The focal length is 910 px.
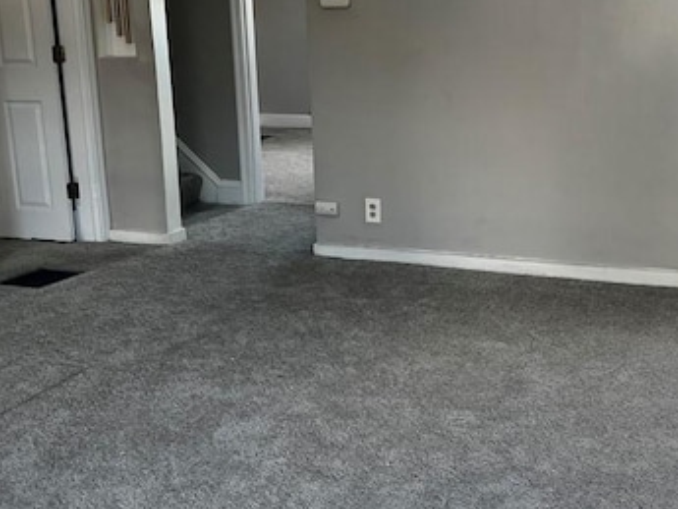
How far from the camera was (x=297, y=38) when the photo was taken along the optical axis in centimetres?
915

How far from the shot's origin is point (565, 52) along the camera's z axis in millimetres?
3819

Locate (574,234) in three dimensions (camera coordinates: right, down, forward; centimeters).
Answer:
(107, -9, 402)

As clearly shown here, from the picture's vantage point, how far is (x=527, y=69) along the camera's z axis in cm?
391

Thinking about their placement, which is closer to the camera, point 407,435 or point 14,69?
point 407,435

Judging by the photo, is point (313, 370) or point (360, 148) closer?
point (313, 370)

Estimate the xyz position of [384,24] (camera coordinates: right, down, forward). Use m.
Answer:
(0.21, -1.06, 4.12)

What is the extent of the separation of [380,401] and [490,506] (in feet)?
2.25

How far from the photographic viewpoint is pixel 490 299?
3.81m

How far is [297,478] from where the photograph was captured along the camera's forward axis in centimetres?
247

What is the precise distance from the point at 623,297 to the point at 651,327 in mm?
362

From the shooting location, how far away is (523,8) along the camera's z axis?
12.6 ft

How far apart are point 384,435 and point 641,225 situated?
1817 millimetres

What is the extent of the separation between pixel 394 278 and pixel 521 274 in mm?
591

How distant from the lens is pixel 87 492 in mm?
2463

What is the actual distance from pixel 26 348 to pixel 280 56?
6.26 metres

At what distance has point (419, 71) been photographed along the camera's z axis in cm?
411

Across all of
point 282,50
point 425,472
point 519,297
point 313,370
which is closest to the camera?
point 425,472

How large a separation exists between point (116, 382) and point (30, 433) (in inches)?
15.2

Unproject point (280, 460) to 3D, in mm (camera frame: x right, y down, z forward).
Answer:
(-159, 570, 2568)

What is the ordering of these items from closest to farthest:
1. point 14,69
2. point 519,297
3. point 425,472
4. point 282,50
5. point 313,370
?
point 425,472
point 313,370
point 519,297
point 14,69
point 282,50

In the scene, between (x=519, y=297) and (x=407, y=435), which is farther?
(x=519, y=297)

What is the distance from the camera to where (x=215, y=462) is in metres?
2.58
